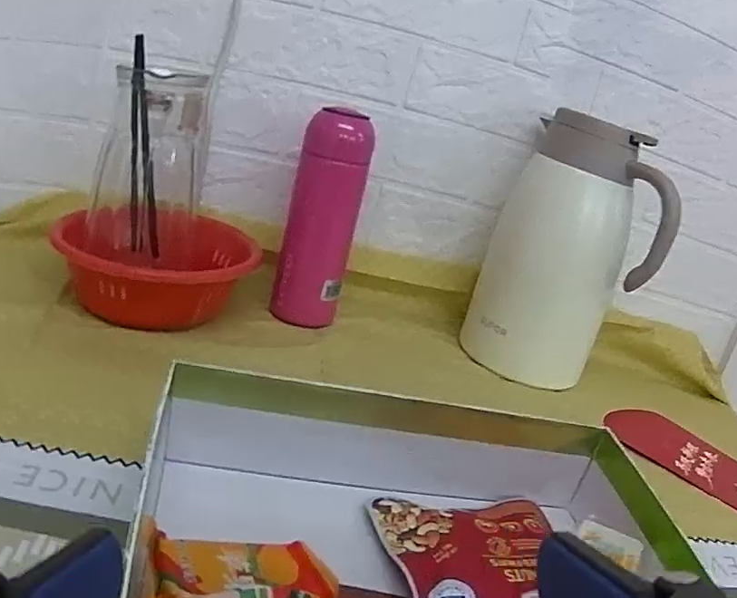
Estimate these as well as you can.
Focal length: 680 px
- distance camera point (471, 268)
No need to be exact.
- 72 cm
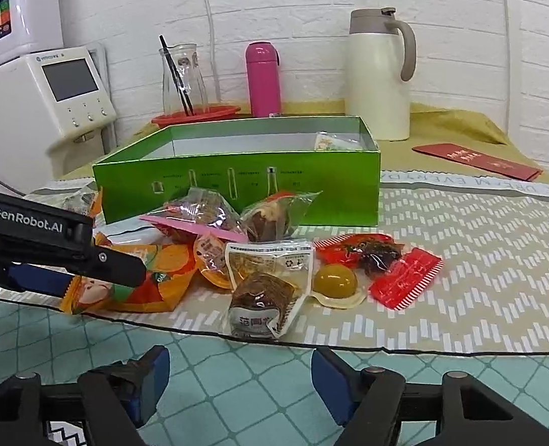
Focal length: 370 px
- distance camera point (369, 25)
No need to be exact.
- 63 cm
